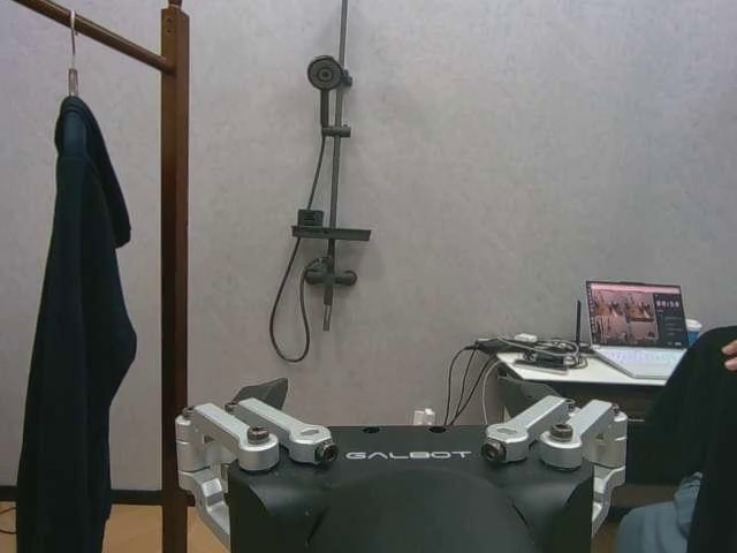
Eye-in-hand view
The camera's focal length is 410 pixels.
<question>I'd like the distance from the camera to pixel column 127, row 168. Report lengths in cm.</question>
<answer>141.8 cm</answer>
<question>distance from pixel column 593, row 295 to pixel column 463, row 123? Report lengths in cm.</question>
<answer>74.6 cm</answer>
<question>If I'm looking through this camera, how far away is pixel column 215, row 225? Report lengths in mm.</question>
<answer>1448 mm</answer>
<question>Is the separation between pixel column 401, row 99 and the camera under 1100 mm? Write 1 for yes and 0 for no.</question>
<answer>0</answer>
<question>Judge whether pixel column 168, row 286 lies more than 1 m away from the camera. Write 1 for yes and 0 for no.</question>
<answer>0</answer>
